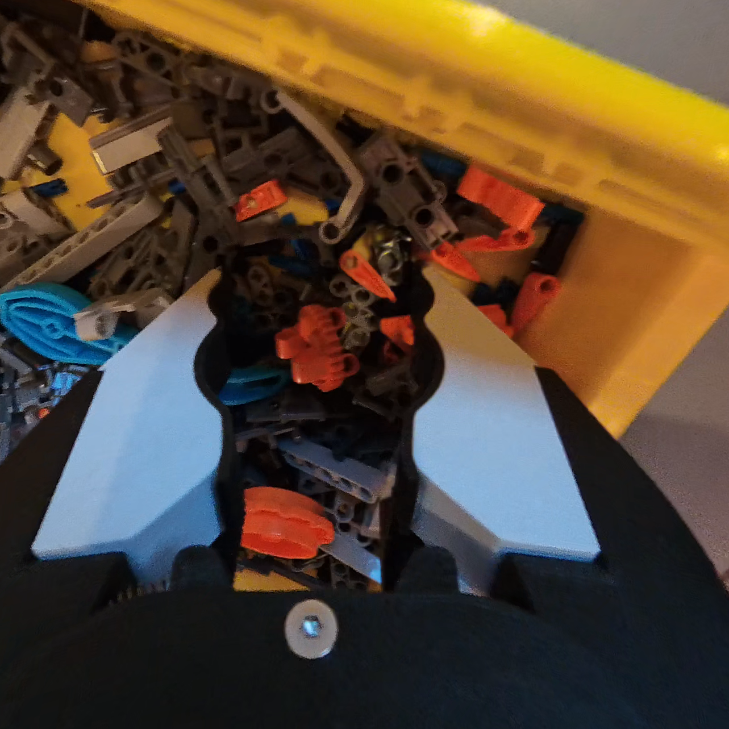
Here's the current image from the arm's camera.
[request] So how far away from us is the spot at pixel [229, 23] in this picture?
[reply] 6.3 cm.
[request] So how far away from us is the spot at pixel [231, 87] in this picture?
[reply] 10.8 cm.
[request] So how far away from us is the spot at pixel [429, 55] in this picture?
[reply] 4.5 cm.
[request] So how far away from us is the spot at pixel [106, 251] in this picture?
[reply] 14.2 cm.
